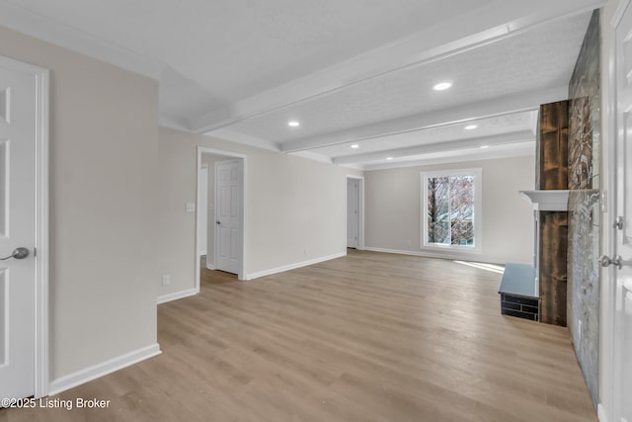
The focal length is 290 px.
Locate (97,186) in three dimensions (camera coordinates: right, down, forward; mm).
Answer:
(-1562, -176, 2062)

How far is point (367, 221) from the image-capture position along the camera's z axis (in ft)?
26.4

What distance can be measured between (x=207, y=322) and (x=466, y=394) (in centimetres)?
241

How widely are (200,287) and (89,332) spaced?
91.3 inches

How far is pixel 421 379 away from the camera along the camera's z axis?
2027 mm

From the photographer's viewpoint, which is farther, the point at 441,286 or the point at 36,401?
the point at 441,286

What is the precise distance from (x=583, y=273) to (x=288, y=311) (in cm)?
267

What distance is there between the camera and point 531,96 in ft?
9.51

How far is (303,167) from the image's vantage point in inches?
231

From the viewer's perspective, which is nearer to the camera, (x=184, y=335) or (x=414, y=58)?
(x=414, y=58)

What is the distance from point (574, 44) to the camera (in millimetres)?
2104

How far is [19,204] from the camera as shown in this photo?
1748 millimetres

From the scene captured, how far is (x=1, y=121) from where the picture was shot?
5.55 feet

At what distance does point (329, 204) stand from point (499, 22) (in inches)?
201

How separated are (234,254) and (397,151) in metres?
3.63

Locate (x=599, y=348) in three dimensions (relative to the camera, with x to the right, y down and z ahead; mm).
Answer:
(1623, 785, 1650)

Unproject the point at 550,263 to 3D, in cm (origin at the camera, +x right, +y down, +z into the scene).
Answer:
(236, 53, 291)

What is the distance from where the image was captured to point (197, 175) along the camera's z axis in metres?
4.05

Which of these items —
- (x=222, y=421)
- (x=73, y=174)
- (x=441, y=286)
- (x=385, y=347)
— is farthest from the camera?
(x=441, y=286)

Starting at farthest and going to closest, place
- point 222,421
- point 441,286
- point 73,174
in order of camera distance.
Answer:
point 441,286, point 73,174, point 222,421

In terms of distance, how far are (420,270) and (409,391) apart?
3.85 m

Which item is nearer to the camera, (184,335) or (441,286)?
(184,335)

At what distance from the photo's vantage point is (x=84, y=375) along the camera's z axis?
6.56 feet
